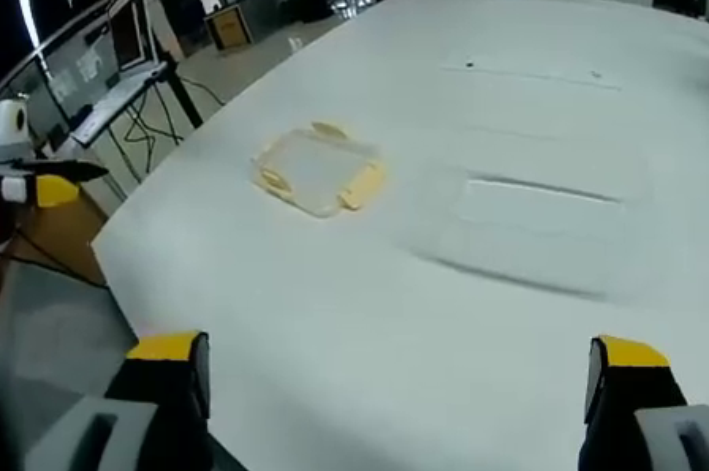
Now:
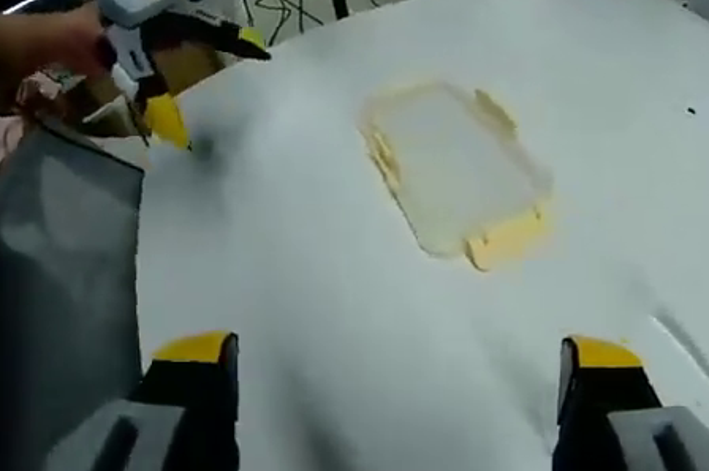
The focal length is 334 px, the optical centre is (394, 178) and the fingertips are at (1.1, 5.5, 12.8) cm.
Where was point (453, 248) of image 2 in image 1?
[335, 208]
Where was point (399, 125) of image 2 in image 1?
[279, 162]
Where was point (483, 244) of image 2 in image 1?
[348, 194]
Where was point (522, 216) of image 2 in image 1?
[364, 171]
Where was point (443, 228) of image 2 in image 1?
[325, 200]
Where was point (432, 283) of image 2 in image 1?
[330, 229]
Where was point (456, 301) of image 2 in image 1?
[348, 229]
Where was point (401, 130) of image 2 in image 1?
[281, 164]
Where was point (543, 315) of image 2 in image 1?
[401, 211]
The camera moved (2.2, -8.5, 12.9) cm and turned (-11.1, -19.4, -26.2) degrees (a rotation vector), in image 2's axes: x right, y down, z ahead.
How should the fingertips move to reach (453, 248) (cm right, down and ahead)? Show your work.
Same point in image 1: (335, 208)
Lens distortion: small
Corrected for the turn = (335, 208) rotated by (11.1, 19.4, 26.2) degrees = (453, 141)
Parallax in y = 141 - 248 = -107 px
Pixels from centre = 141 - 178 = -37 px
Depth = (focal length · move down - pixels from centre · move ahead) / parallax = (334 · (-8.5) - (-37) · 12.9) / (-107) = (-2839 - (-477.3)) / (-107) = -2361.7 / (-107) = 22.1 cm
Right of the camera ≈ 4.0 cm
Down from the camera ≈ 4.8 cm
Offset = (right, down, depth) - fingertips = (4.0, 4.8, 22.1) - (1.1, 5.5, 12.8) = (2.9, -0.7, 9.3) cm
Between the fingers? no
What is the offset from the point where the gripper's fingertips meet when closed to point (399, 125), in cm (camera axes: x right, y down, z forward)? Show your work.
Same point in image 1: (279, 162)
Lens distortion: too large to triangulate
Estimated depth ≈ 30.4 cm
Right of the camera = (x - centre x) · depth / focal length = (399 - 394) · 30.4 / 334 = 0.5 cm
Down from the camera = (y - centre y) · depth / focal length = (125 - 178) · 30.4 / 334 = -4.8 cm
Offset = (right, down, depth) - fingertips = (0.5, -4.8, 30.4) - (1.1, 5.5, 12.8) = (-0.6, -10.3, 17.6) cm
Between the fingers? no
